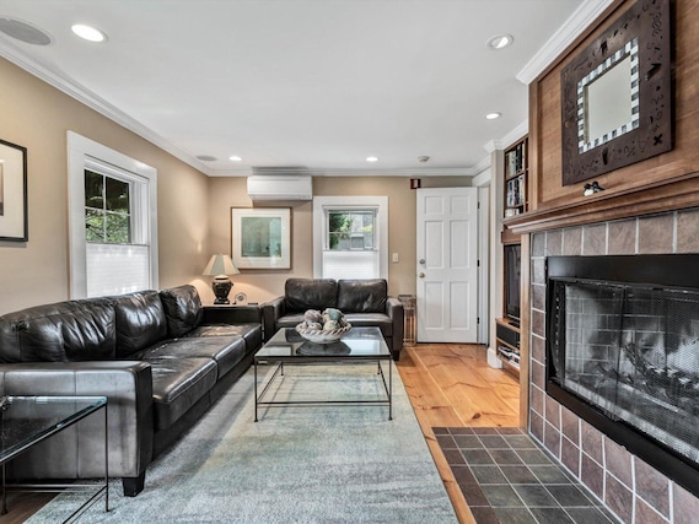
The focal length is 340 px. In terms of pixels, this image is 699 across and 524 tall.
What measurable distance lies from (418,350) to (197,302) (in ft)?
8.42

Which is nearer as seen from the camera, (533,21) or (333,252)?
(533,21)

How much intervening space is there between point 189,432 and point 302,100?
2.43 m

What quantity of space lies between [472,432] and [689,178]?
1813 mm

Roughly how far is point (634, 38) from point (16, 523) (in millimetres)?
3243

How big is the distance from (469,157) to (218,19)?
3164 mm

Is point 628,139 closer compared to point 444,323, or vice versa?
point 628,139

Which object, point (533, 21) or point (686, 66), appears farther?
point (533, 21)

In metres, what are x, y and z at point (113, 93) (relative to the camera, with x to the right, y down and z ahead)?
(-1.71, -1.23, 2.54)

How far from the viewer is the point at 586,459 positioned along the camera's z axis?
1.60 metres

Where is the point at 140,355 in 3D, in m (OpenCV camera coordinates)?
(-1.52, 0.68, 2.53)

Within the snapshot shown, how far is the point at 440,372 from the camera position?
3.38 meters

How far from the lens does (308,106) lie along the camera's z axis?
270 centimetres

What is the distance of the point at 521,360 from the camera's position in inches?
88.2

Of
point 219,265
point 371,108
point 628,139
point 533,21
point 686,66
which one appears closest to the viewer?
point 686,66

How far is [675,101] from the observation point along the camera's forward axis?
1.20 meters

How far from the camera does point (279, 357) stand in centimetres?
231

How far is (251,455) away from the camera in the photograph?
1944mm

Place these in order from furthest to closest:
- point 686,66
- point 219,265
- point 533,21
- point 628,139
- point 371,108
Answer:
point 219,265, point 371,108, point 533,21, point 628,139, point 686,66

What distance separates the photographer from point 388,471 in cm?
178

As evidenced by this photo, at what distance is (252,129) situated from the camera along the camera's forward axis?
3198 mm

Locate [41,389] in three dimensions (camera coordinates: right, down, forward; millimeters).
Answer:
(-1406, 583, 1601)

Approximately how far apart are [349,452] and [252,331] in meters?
1.71
